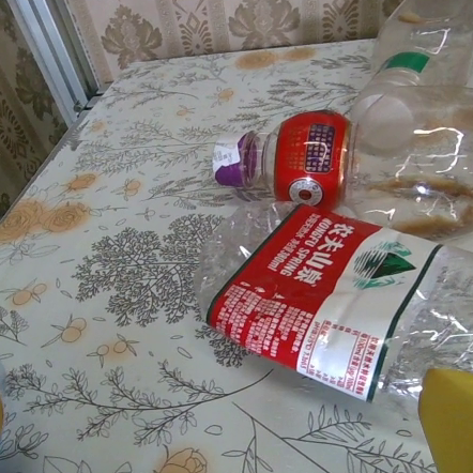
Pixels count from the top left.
<question>Which direction, right or left, is a sideways-moving arm going if it passes over the crushed red-labelled bottle at (334, 300) before the purple cap at (229, 174)?</question>
<answer>left</answer>
<question>From the camera's view, the purple cap at (229, 174) is not on which side of the crushed red-labelled bottle at (334, 300): right or left?</question>
<answer>right</answer>
<question>Dragging both straight at the camera, does the purple cap at (229, 174) reach it before the crushed red-labelled bottle at (334, 300)?</question>
<answer>no</answer>
<question>Would a stick that only spans the distance from the camera to the purple cap at (229, 174) be long enough to touch the crushed red-labelled bottle at (334, 300) from the camera?</question>
<answer>yes</answer>
